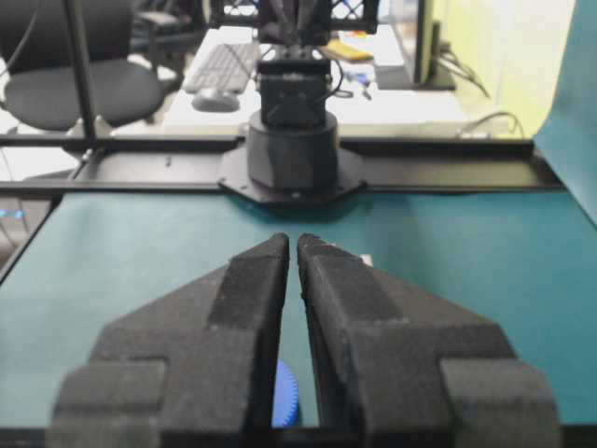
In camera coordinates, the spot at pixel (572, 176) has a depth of 0.76 m.
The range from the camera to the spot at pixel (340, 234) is 0.69 m.
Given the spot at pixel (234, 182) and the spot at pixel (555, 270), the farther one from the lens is the spot at pixel (234, 182).
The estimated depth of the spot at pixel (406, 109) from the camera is 1.15 m.
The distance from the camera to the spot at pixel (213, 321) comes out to 0.09 m.
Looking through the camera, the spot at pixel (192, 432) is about 0.07 m away.
